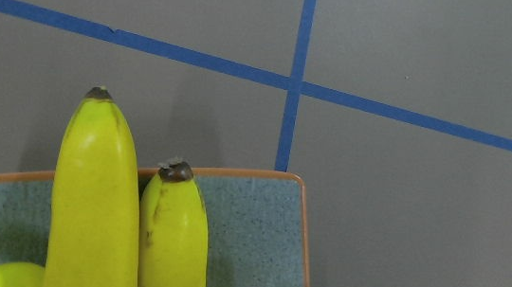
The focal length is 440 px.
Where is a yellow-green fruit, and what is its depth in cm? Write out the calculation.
Position in the image: (173, 266)
Edge pixels: (140, 238), (207, 240)
Span in pixels = √((207 − 140)² + (240 − 238)²) = 67 px
Real span ≈ 3.2 cm
Distance from the camera = focal length × real span ÷ span in pixels = 440 × 3.2 ÷ 67 = 21.0 cm
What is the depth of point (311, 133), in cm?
32.9
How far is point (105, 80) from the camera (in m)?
0.29
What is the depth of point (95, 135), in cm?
20.2
